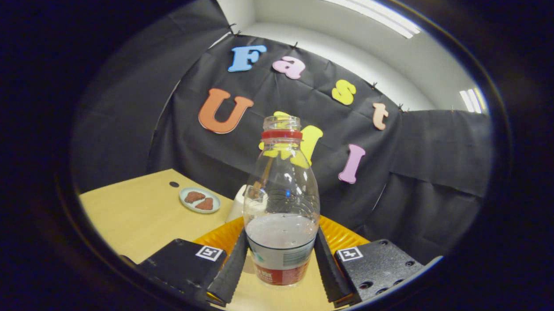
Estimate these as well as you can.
Of the two, the surface at (233, 230) and the surface at (238, 195), the farther is the surface at (238, 195).
The distance between the lens and the surface at (370, 240) is 77.8 centimeters.
The surface at (362, 98) is at a depth of 96.9 centimeters.
From the lens, the surface at (371, 87) is about 98.9 centimeters away.
The image puts the surface at (328, 160) at a depth of 90.4 centimeters.
The surface at (185, 140) lies at roughly 78.8 centimeters from the camera.
The surface at (370, 240) and the surface at (362, 98) sit about 135.8 centimeters from each other.
